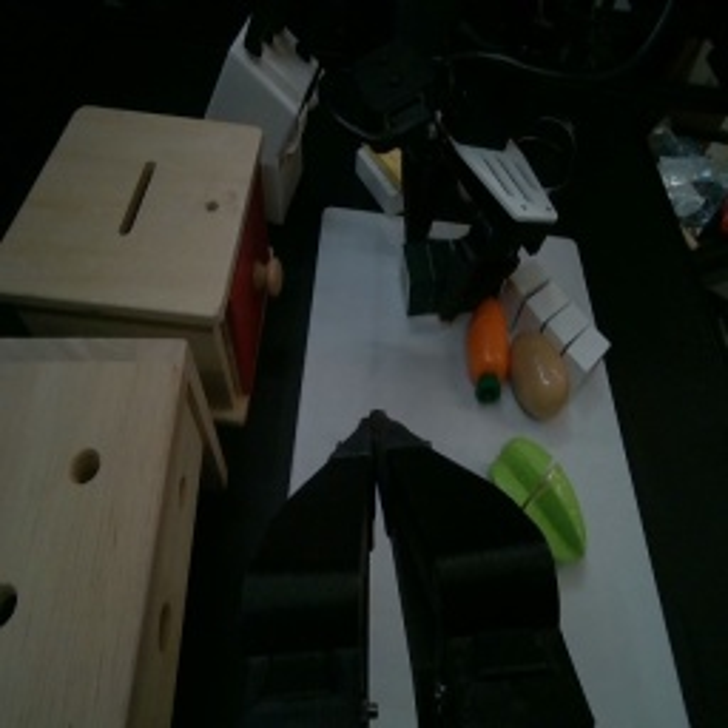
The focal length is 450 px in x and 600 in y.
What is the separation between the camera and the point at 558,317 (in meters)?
0.374

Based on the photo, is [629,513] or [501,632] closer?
[501,632]

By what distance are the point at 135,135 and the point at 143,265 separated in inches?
4.33

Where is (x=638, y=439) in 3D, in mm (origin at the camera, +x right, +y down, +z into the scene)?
(231, 46, 375)

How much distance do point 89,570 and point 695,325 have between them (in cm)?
52.0

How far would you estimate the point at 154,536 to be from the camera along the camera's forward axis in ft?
0.617

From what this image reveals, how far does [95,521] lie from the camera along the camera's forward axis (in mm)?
187

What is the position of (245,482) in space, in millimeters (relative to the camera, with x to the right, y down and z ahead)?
(-89, 64, 330)

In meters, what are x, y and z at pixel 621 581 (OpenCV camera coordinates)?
(0.183, 0.115, 0.316)

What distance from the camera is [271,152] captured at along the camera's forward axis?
398 mm

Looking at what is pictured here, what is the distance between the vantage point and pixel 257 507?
32.2 centimetres

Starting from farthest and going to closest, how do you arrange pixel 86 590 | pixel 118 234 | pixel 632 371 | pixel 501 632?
1. pixel 632 371
2. pixel 118 234
3. pixel 86 590
4. pixel 501 632

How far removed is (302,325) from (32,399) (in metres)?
0.219

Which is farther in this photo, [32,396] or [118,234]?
[118,234]

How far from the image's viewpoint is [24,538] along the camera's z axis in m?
0.182

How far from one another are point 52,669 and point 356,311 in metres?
0.294

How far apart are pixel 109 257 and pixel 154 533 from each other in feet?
0.535

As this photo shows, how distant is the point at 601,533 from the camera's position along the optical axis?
331mm

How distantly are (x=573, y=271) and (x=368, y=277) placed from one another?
214 millimetres

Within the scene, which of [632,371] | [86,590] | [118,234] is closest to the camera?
[86,590]

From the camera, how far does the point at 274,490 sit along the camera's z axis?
32.9 cm

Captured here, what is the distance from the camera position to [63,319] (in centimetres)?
28.3

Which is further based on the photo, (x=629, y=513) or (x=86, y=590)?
(x=629, y=513)
